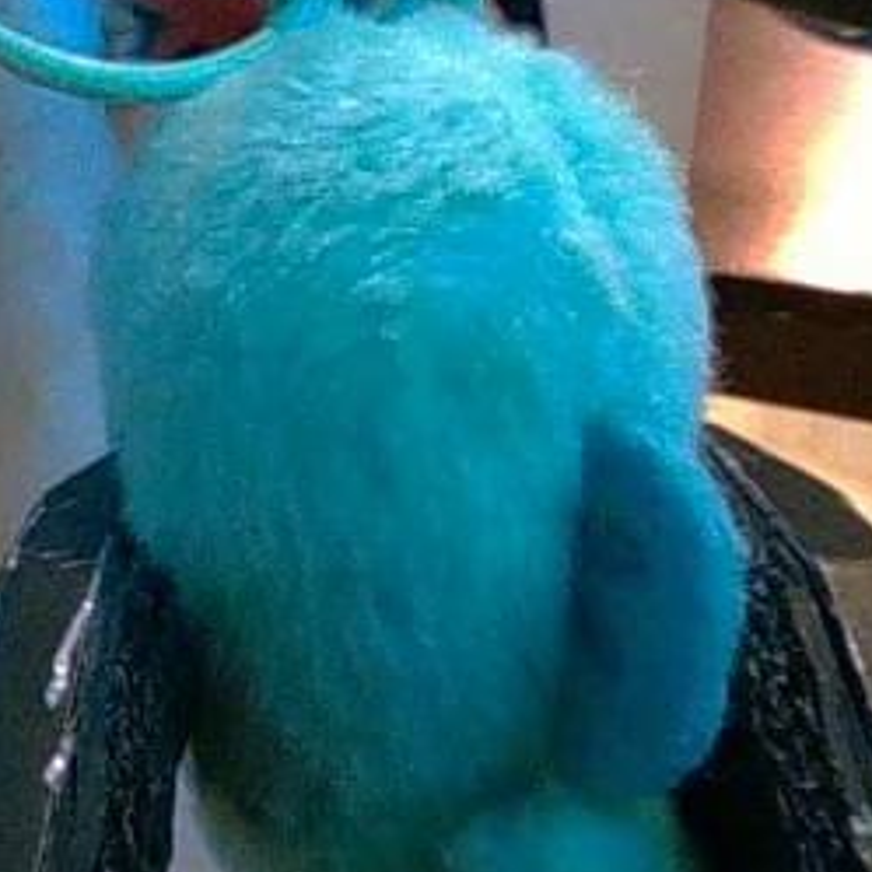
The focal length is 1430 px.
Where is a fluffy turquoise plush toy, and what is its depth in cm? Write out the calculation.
Pixel: (404, 344)
Opposite edges: (184, 610), (732, 538)
Span in pixels = √((732 − 184)² + (610 − 538)²) = 553 px
Actual span ≈ 3.0 cm
Distance from the camera = focal length × actual span ÷ span in pixels = 1430 × 3.0 ÷ 553 = 7.8 cm
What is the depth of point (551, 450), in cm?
7.3
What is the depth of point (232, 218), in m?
0.082
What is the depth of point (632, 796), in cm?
7.3
